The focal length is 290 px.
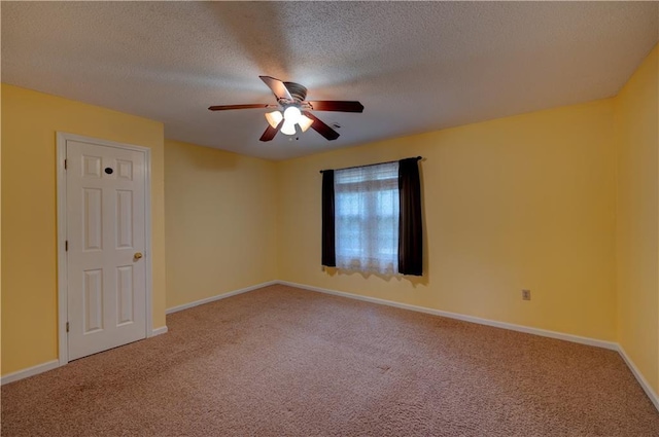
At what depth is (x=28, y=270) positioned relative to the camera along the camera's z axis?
238cm

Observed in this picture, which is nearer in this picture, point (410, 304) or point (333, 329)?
point (333, 329)

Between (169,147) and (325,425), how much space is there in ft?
12.4

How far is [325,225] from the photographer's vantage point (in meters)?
4.69

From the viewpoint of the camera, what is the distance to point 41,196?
2.45 meters

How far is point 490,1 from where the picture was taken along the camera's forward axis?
1.49 m

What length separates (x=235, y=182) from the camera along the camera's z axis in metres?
4.76

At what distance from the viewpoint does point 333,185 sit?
4.64m

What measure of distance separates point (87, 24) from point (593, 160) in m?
4.12

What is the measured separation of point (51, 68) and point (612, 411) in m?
4.52

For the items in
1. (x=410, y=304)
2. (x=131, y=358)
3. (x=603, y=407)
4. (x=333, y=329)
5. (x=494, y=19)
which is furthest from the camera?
(x=410, y=304)

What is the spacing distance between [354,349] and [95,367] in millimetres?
2291

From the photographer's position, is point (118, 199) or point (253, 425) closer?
point (253, 425)

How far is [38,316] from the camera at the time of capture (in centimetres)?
243

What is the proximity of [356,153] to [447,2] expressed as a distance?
2965 mm

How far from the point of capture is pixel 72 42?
1793 millimetres

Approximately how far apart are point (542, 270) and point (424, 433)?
2.25 m

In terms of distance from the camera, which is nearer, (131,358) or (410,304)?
(131,358)

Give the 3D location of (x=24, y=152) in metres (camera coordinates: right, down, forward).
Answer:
(-2.51, -0.54, 2.36)

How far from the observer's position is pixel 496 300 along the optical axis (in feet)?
10.8

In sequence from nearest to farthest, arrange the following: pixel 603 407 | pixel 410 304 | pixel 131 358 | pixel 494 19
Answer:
pixel 494 19 → pixel 603 407 → pixel 131 358 → pixel 410 304

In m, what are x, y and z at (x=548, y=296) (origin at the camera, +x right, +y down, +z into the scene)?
(2.29, 0.82, 3.00)

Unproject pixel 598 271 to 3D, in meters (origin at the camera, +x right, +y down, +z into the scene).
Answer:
(2.59, 0.51, 2.76)
